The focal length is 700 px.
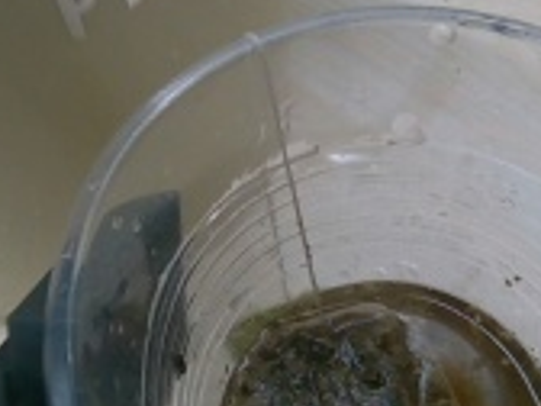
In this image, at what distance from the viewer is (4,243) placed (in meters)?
0.156

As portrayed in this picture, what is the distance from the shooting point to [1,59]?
0.115 m

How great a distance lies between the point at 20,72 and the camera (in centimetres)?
12.0

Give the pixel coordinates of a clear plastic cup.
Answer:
(439,301)

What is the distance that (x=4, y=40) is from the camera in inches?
4.42
